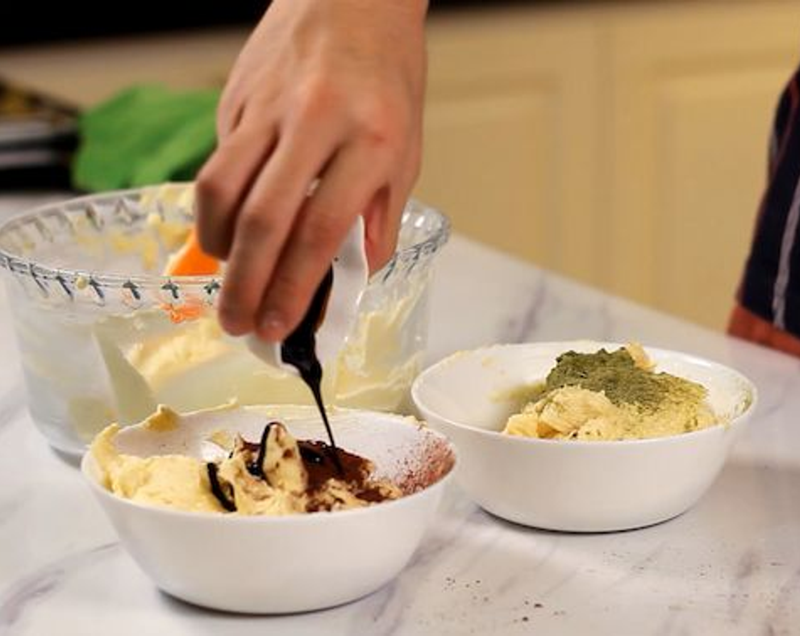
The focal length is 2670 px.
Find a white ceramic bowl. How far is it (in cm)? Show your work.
Pixel: (290, 540)
Endpoints: (123, 543), (440, 495)
Size in pixels = sqrt((440 - 123)**2 + (543 - 495)**2) = 321 px
Actual size ~ 14.0 cm
Depth = focal length * actual size / size in pixels = 2670 * 14.0 / 321 = 116.4 cm
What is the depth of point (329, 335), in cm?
121.6
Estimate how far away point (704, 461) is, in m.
1.26
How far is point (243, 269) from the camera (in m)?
1.14
